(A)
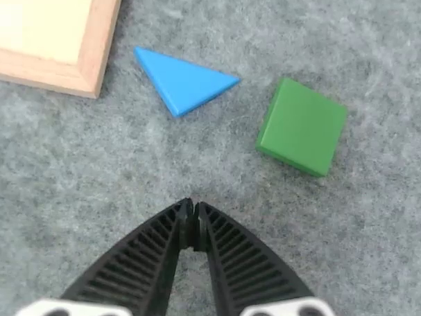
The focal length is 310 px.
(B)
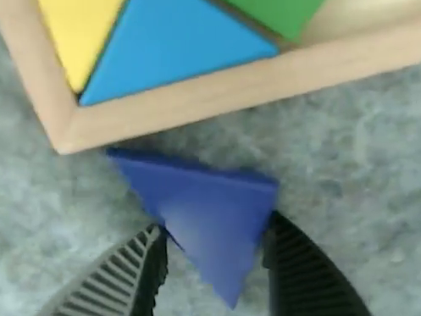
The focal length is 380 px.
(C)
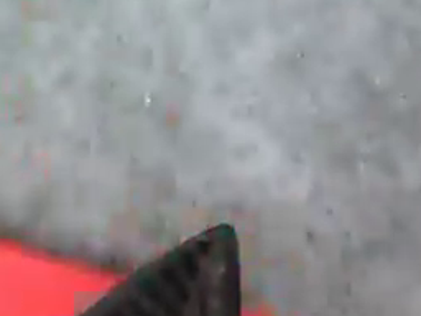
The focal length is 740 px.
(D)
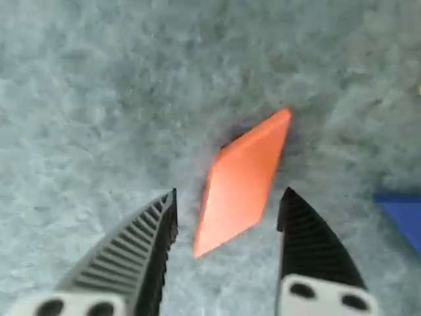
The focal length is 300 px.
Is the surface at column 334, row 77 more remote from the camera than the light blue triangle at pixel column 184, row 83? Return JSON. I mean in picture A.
{"answer": true}

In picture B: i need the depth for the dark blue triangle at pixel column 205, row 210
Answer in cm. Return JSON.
{"answer_cm": 10.8}

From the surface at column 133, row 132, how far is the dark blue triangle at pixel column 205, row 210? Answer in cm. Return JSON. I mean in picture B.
{"answer_cm": 3.0}

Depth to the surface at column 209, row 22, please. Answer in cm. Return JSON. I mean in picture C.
{"answer_cm": 12.3}

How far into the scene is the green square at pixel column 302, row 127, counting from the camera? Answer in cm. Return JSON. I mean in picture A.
{"answer_cm": 14.3}

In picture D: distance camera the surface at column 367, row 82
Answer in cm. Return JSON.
{"answer_cm": 11.1}

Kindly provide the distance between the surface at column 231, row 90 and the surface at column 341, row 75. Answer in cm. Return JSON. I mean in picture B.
{"answer_cm": 2.7}

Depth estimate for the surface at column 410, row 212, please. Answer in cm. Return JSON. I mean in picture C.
{"answer_cm": 13.6}

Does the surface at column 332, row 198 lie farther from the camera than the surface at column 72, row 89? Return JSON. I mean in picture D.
{"answer": true}

